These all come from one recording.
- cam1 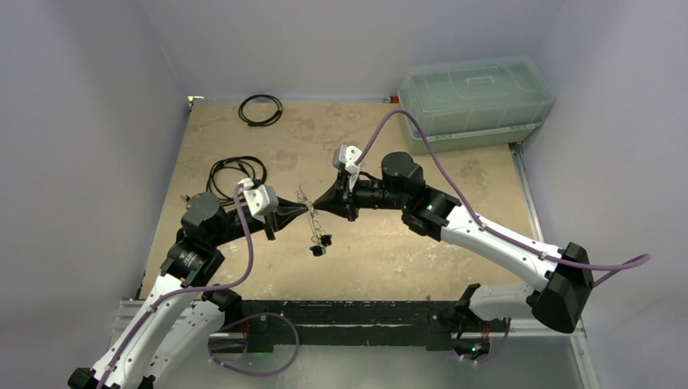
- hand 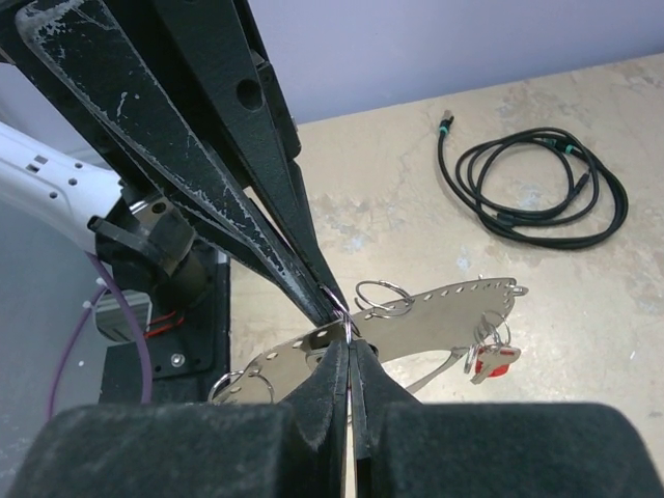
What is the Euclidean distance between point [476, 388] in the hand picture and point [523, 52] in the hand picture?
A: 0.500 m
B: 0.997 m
A: 0.500 m
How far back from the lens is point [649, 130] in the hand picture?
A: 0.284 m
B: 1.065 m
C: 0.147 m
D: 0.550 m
D: 0.550 m
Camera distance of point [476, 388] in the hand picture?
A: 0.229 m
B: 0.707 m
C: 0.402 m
C: 0.402 m
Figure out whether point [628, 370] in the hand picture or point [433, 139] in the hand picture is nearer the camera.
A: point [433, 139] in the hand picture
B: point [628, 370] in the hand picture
B: point [628, 370] in the hand picture
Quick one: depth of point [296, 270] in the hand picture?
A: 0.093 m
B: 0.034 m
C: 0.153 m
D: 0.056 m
C: 0.153 m
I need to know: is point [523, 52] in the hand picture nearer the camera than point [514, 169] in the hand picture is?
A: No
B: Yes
A: No
